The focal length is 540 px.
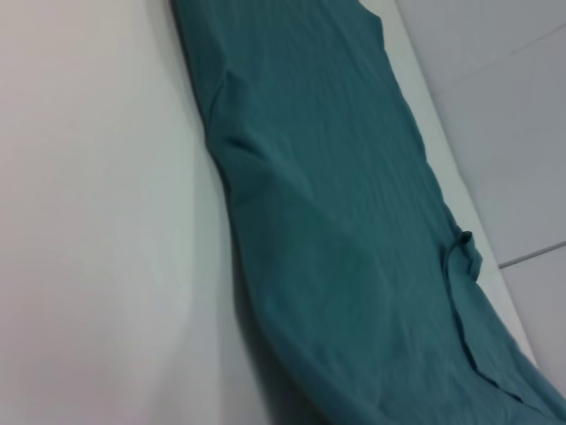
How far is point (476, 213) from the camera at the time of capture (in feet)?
3.130

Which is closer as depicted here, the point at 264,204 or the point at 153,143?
the point at 153,143

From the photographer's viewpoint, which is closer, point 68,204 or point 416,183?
point 68,204

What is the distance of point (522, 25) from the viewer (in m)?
1.023

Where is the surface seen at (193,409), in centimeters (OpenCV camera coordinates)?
(-3.1, 7.3, 20.4)

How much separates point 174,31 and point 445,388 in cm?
32.0

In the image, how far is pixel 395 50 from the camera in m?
0.926

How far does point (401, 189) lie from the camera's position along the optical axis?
0.545 m

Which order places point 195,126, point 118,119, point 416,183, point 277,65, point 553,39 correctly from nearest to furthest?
point 118,119 < point 195,126 < point 277,65 < point 416,183 < point 553,39

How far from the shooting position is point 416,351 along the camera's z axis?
39.3cm

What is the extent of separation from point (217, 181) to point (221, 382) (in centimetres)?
10.2

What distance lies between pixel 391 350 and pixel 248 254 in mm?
141

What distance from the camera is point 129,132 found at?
23.2 centimetres

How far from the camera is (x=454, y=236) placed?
65.1 centimetres

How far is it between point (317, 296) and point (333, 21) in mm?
395

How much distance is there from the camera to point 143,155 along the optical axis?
0.234 m

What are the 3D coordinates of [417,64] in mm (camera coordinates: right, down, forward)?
(292, -315, 1125)

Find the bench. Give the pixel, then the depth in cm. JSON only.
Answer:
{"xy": [98, 230], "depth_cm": 19.7}
